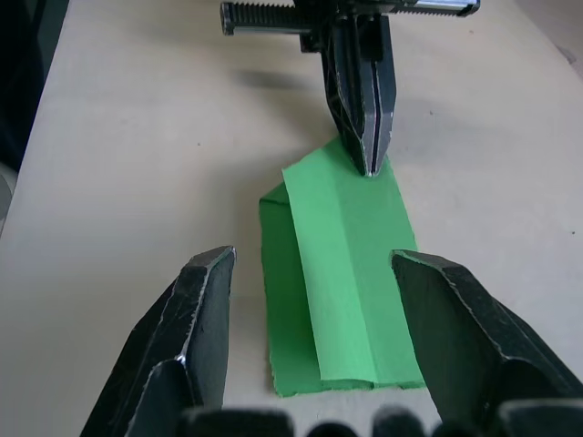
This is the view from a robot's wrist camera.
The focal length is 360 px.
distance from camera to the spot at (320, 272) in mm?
138

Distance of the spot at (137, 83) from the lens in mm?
180

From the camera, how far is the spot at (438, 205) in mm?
180

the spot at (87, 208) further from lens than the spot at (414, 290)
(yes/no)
yes

